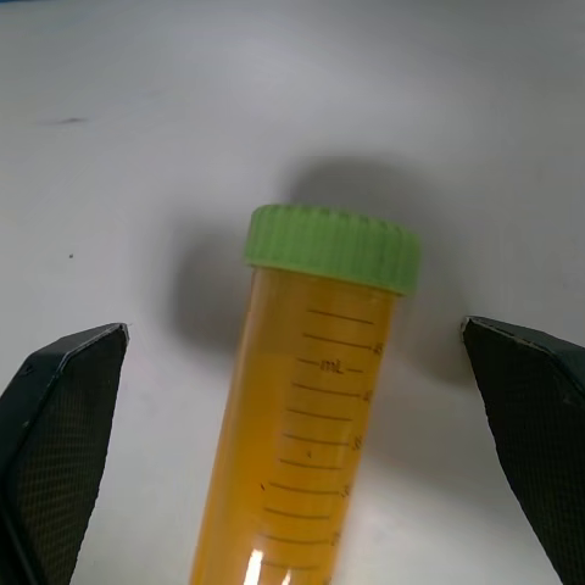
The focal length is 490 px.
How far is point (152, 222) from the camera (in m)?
0.128
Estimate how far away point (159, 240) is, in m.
0.127
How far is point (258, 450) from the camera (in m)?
0.094
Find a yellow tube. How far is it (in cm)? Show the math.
Pixel: (305, 402)
Endpoints: (230, 392), (368, 415)
Apparent size = sqrt((368 - 230)^2 + (415 - 392)^2) = 140 px
True size: about 2.8 cm
Distance from the camera = focal length * true size / apparent size = 490 * 2.8 / 140 = 9.8 cm
